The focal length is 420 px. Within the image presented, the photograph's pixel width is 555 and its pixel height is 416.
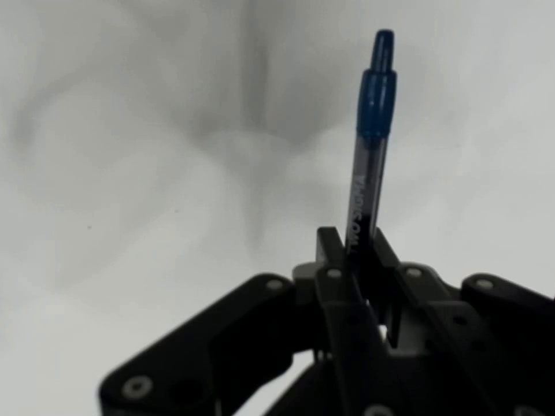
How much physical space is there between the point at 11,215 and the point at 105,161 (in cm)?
6.8

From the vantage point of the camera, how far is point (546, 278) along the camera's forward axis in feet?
0.98

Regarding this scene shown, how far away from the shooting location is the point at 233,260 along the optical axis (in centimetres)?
27.4

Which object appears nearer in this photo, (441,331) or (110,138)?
(441,331)

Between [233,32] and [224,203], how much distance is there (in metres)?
0.10

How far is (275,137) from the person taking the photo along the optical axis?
0.789 ft

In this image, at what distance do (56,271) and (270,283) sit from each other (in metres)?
0.20

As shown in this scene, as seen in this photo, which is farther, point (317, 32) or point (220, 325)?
point (317, 32)

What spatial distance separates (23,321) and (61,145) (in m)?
0.13

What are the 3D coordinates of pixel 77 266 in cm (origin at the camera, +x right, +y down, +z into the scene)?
(-12.7, 3.7, 26.8)

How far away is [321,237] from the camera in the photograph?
0.16 m

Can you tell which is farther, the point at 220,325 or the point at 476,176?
the point at 476,176

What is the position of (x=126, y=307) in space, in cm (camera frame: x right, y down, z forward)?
(-10.2, 6.7, 28.4)

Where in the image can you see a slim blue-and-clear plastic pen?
(374, 110)

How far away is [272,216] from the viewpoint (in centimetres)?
26.2

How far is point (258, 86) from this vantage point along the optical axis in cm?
22.8

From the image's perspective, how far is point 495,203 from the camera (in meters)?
0.27

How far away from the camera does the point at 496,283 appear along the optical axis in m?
0.12
